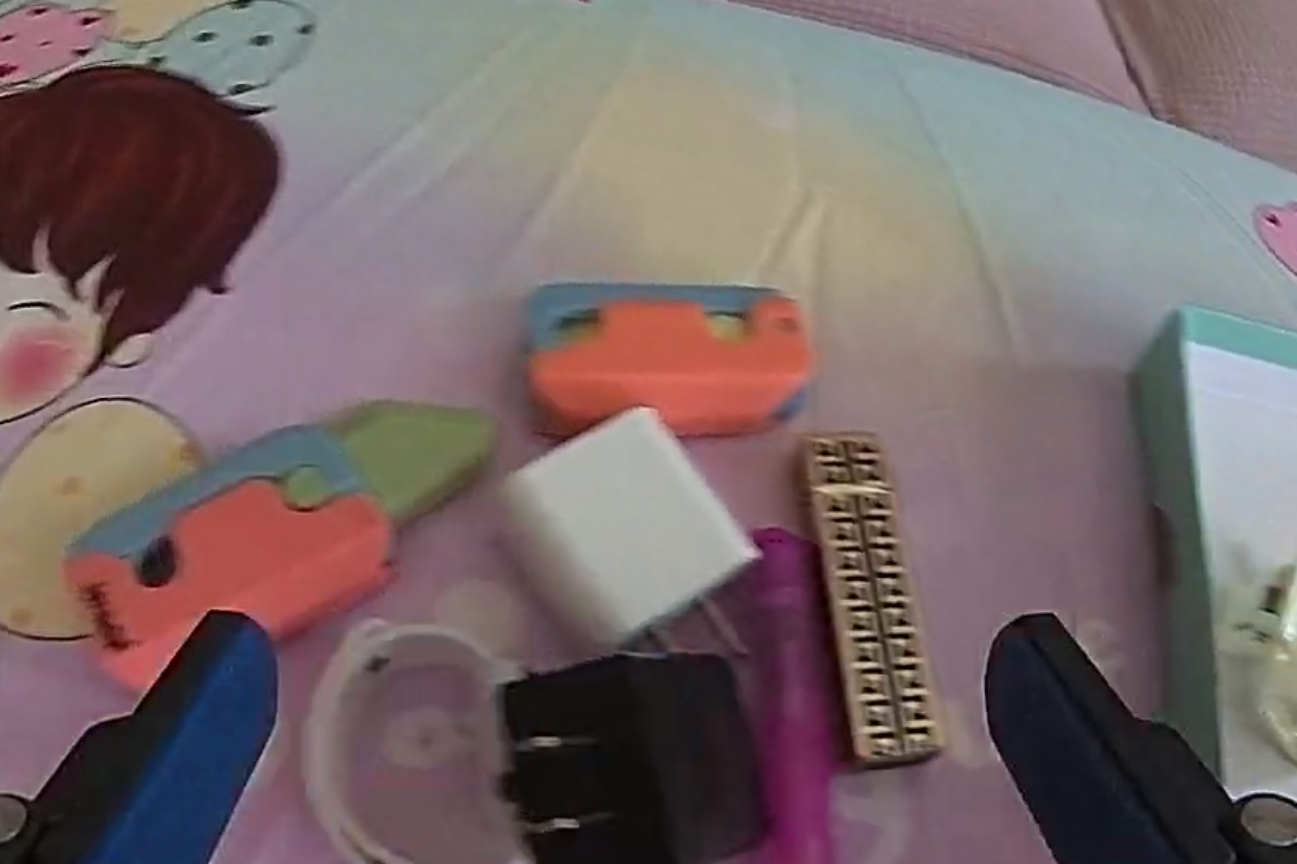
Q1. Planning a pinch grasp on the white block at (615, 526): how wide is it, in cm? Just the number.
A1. 4.3

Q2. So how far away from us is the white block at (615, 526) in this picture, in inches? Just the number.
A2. 7.7

